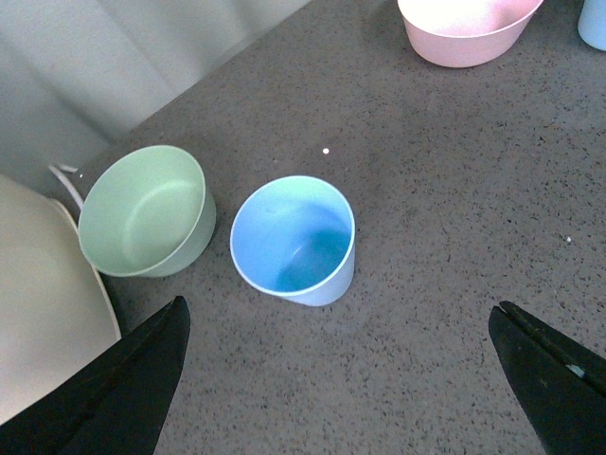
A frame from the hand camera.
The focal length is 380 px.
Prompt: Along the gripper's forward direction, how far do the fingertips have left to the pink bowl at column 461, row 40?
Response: 26.2 cm

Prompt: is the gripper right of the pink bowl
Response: no

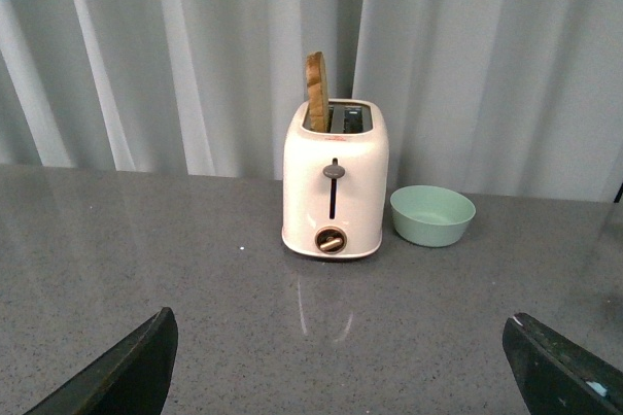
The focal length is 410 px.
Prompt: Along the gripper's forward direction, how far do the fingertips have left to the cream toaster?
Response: 34.9 cm

